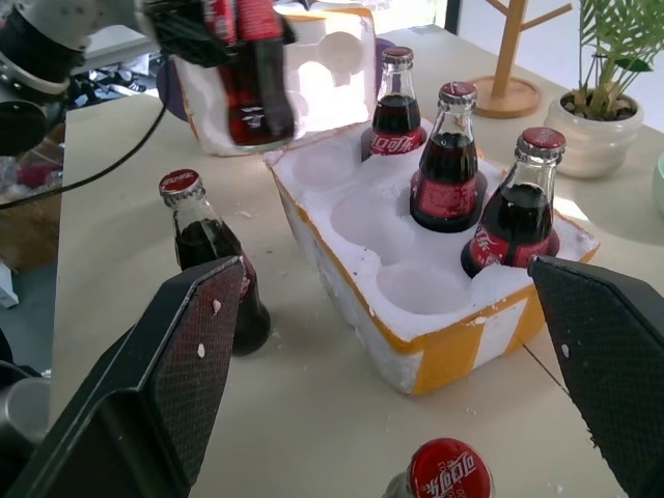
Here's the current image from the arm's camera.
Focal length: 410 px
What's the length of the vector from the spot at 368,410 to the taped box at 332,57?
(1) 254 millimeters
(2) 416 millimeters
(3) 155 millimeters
2
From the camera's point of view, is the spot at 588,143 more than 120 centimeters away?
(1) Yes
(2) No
2
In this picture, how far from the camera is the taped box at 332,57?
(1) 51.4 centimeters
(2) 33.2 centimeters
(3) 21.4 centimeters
1
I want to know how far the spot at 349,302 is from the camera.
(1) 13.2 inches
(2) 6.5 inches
1
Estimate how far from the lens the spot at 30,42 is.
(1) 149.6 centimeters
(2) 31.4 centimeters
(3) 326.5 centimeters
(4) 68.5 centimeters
2
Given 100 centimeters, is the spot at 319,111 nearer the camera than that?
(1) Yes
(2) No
1
